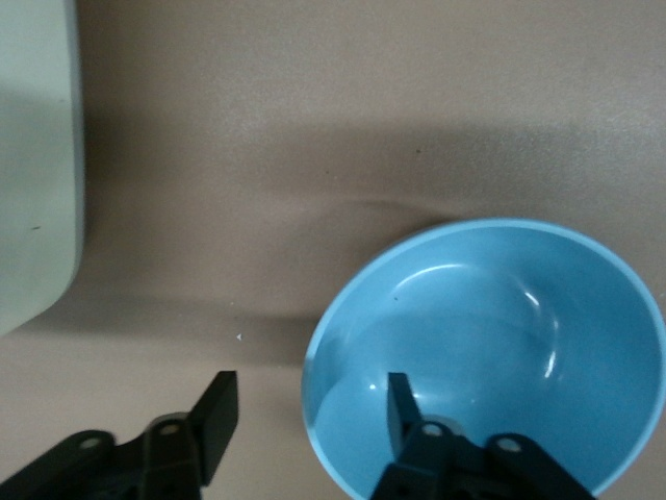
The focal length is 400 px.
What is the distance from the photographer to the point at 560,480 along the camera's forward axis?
0.301 ft

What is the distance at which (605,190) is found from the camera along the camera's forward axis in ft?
0.602

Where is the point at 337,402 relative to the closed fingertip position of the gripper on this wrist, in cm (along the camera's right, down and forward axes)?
(1.1, 0.2, 1.2)

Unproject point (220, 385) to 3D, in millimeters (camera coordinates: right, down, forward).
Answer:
(-41, 47, 143)

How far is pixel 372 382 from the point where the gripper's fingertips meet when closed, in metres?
0.040

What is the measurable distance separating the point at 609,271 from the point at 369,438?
11.9cm

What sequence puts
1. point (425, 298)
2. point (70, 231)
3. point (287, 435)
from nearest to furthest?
point (70, 231) < point (425, 298) < point (287, 435)

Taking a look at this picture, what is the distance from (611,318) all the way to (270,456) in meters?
0.181

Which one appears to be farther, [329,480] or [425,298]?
[329,480]

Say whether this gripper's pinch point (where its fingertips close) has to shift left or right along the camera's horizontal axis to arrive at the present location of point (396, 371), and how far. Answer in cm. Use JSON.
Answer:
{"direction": "right", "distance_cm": 4.0}

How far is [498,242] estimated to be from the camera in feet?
0.554

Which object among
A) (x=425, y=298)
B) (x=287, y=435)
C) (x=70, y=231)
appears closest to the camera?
(x=70, y=231)

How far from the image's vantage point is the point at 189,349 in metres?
0.204

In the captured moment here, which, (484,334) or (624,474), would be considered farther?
(624,474)

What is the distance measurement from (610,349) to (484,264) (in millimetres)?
61

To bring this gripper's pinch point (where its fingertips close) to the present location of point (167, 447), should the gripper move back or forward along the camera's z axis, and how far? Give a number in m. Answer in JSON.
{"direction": "back", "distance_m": 0.060}

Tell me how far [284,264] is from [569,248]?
120 millimetres

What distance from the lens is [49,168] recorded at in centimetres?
13.8

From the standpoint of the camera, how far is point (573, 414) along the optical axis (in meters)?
0.179

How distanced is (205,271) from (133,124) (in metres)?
0.072

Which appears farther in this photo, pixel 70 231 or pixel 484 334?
pixel 484 334

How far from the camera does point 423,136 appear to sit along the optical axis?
0.177m

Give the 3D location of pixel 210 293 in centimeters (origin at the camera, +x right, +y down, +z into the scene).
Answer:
(-6.1, 1.9, 19.6)

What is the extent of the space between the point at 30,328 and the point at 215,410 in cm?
13.5

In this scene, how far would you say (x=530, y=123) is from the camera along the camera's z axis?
176mm

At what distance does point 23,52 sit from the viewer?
0.121 m

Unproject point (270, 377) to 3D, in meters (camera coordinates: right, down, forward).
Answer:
(-0.034, 0.064, 0.208)
